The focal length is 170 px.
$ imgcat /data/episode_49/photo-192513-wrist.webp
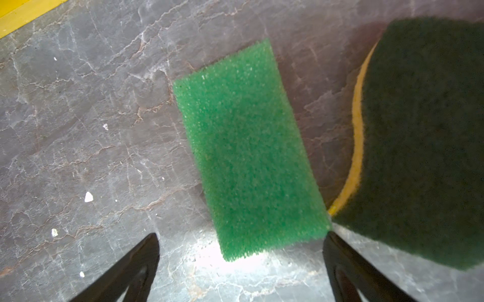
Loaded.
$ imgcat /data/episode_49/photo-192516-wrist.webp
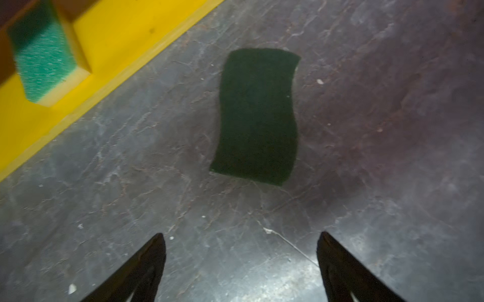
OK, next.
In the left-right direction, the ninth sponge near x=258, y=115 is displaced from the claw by 2.1 centimetres right.
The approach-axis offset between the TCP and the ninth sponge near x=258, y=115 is 10.2 centimetres.
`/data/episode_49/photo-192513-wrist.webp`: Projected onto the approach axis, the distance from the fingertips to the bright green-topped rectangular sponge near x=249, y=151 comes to 2.9 centimetres.
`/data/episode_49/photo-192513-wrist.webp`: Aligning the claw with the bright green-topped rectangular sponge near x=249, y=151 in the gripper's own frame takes 0.8 centimetres right and 3.9 centimetres up.
